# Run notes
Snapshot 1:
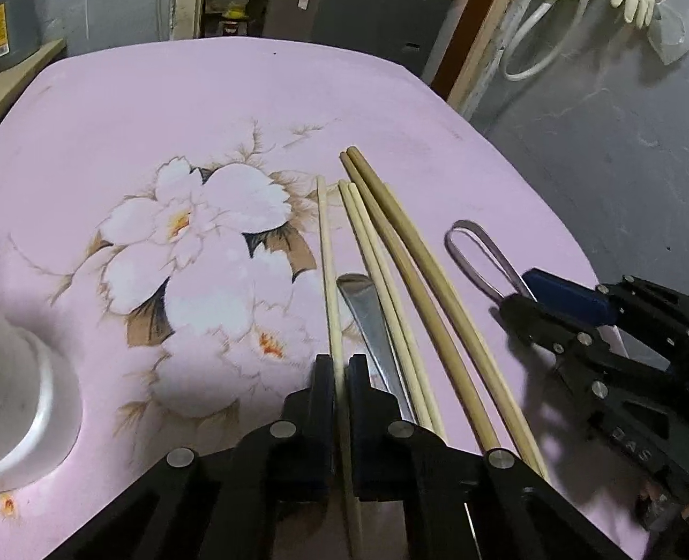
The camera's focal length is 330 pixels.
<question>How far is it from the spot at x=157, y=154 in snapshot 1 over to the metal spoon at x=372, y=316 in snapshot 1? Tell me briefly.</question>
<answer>Roughly 156 mm in a straight line.</answer>
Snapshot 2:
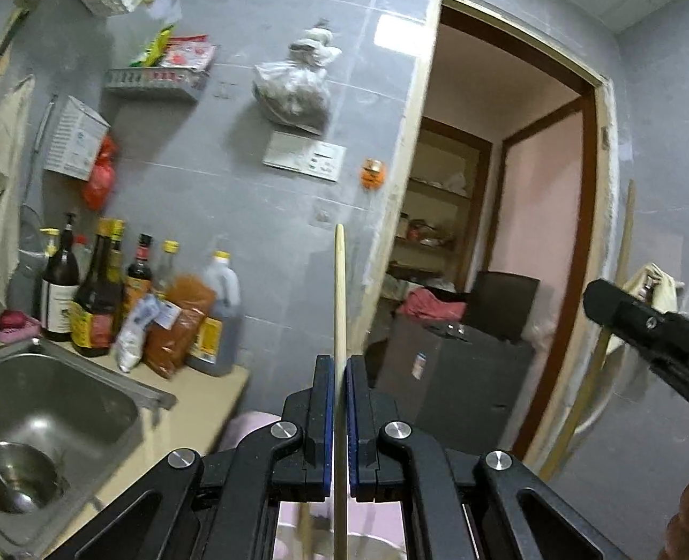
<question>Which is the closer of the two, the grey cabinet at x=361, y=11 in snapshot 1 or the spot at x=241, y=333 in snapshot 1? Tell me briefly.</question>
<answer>I'd say the spot at x=241, y=333 in snapshot 1.</answer>
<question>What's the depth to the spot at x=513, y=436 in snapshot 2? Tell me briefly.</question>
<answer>1170 mm or so.</answer>
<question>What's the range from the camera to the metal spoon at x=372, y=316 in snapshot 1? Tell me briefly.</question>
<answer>Roughly 148 mm from the viewpoint.</answer>
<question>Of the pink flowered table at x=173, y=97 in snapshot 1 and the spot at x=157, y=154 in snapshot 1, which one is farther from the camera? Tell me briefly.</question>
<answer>Probably the pink flowered table at x=173, y=97 in snapshot 1.</answer>
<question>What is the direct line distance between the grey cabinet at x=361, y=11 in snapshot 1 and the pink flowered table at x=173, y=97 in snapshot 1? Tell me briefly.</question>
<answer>Somewhere around 918 mm.</answer>
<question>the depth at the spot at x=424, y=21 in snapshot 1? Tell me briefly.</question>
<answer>867 mm from the camera.</answer>
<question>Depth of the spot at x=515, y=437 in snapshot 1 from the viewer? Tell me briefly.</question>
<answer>The camera is 127 mm from the spot at x=515, y=437 in snapshot 1.</answer>
